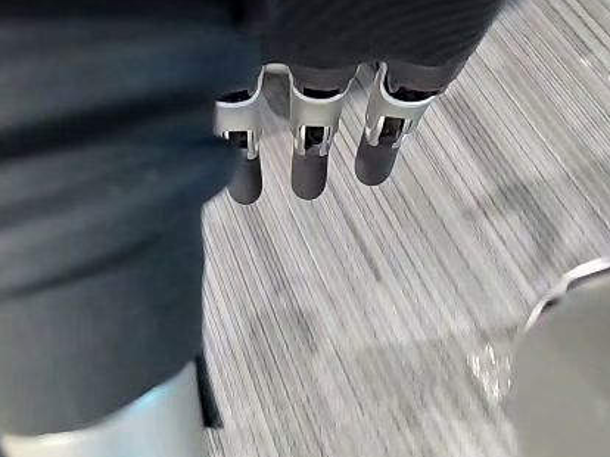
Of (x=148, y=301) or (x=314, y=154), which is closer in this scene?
(x=148, y=301)

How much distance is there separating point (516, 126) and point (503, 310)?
0.716 feet

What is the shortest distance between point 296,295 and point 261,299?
0.179 ft

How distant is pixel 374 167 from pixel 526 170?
43.6 cm

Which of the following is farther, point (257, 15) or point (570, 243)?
point (570, 243)

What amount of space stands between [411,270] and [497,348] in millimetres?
124

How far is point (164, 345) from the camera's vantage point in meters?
0.06

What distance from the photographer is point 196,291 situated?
0.224 feet

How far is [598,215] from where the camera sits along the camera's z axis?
499 millimetres

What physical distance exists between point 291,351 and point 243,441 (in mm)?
137

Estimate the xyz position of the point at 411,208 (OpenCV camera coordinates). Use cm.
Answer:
(13.4, -2.5, 57.0)

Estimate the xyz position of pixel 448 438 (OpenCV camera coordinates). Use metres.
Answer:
(0.159, 0.234, 0.512)

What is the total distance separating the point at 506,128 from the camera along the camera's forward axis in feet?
1.79

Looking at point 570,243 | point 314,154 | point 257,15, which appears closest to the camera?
point 257,15

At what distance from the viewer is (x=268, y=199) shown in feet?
2.13

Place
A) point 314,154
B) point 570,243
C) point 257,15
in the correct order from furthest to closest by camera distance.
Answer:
point 570,243 → point 314,154 → point 257,15

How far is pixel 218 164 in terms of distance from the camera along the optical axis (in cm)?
6.2

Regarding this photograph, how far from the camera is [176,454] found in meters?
0.07

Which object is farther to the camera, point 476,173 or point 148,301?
point 476,173

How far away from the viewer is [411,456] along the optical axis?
52.3cm

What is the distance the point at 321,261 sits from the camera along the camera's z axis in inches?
23.74

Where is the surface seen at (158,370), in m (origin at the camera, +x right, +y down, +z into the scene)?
(-0.021, 0.020, 0.063)

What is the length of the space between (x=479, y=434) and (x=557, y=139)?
0.34 metres
